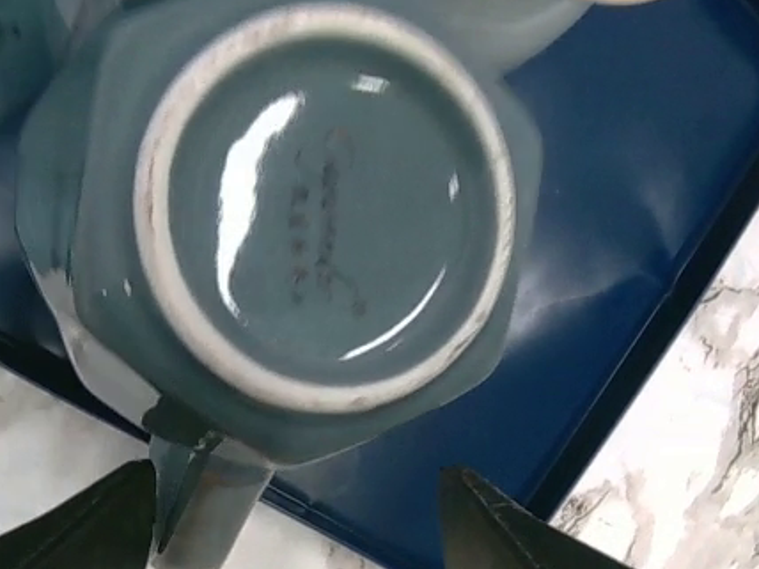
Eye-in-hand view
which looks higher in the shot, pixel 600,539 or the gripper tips the gripper tips
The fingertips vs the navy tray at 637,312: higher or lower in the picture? lower
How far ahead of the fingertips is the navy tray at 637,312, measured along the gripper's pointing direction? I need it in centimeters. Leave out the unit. 8.8
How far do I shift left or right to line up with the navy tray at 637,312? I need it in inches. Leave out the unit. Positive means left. -4.4
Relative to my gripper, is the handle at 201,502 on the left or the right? left
